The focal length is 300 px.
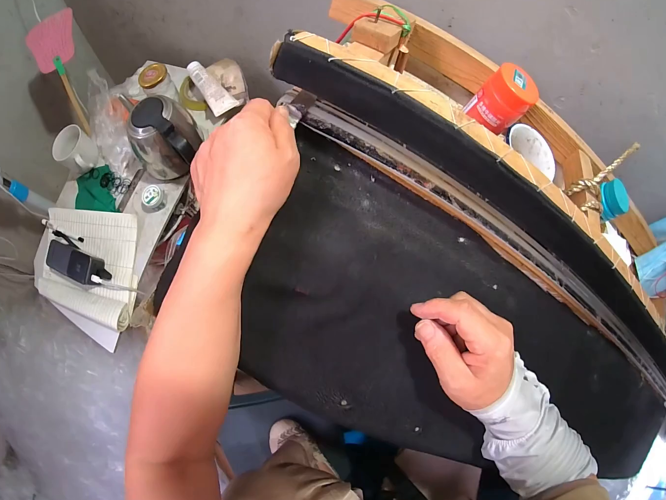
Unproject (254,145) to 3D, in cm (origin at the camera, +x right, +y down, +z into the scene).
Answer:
(-5.5, -7.4, 19.9)

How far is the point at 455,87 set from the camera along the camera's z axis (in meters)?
0.323

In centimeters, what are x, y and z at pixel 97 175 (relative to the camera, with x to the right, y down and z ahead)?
(-47.1, -14.1, 45.0)

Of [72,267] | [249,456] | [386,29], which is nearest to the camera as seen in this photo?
[386,29]

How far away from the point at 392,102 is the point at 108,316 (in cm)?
55.0

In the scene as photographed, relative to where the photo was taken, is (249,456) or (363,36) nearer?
(363,36)

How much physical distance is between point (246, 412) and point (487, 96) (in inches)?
25.54

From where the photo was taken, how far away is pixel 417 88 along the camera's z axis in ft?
0.657

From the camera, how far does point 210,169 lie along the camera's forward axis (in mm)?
204

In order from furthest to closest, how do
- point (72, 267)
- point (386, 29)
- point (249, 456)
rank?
point (249, 456), point (72, 267), point (386, 29)

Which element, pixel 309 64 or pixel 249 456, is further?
pixel 249 456

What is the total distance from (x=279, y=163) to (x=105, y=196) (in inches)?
18.60

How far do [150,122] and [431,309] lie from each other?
1.433 ft

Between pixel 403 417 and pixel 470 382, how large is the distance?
0.261 ft

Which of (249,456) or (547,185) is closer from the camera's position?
(547,185)

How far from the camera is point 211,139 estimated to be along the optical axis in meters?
0.207

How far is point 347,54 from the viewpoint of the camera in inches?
7.73

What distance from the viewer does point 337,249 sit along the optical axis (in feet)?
0.847

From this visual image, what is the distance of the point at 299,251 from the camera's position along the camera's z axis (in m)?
0.253

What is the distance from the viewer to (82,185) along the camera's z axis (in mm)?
449

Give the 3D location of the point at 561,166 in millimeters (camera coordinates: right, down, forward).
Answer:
(298, -100, 293)

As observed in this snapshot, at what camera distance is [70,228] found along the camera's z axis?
0.426m

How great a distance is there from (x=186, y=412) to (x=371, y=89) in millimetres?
268
